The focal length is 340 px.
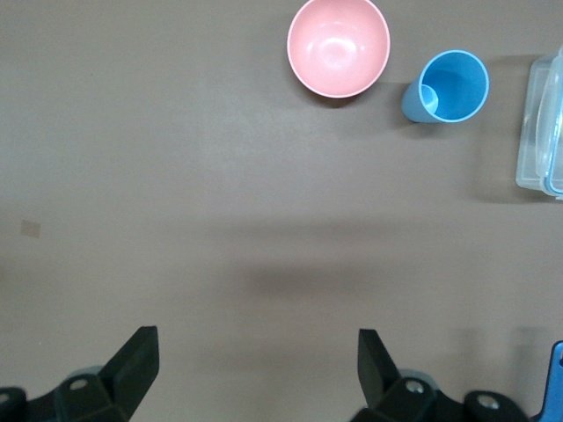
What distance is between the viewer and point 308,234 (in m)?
0.53

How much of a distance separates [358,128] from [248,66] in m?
0.19

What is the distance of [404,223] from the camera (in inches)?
20.75

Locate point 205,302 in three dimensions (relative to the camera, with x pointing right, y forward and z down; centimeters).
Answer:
(-12.6, 54.7, 14.6)

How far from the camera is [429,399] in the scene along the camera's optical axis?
9.8 cm

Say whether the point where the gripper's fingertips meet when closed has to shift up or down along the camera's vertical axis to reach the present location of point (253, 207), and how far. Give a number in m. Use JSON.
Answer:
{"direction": "up", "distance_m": 0.068}

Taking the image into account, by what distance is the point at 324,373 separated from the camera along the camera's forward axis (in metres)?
0.56

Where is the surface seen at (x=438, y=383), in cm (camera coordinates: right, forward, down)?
(25.7, 56.1, 28.6)

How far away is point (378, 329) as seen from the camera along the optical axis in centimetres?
55.0

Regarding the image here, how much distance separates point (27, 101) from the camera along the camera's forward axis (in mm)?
509

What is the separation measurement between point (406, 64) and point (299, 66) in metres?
0.16

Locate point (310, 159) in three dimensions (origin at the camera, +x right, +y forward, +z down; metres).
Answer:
(0.040, 0.516, -0.080)

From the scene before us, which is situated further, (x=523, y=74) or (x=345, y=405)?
(x=345, y=405)

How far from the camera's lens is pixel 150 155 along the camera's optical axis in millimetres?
518

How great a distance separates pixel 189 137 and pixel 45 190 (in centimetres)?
24.4

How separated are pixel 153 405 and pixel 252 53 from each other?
594mm

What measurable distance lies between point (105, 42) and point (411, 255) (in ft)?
1.85

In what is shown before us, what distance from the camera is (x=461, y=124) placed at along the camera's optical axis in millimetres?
507

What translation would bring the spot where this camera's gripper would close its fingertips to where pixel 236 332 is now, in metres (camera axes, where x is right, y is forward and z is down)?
(-0.067, 0.389, 0.136)

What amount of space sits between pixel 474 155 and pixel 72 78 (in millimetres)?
616

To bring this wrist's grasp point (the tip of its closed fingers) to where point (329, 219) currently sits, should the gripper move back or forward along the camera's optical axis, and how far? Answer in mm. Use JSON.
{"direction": "forward", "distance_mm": 363}

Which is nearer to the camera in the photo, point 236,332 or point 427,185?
point 427,185

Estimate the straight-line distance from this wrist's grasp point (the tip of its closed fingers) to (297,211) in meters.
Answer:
0.37

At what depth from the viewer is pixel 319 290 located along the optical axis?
54.2cm
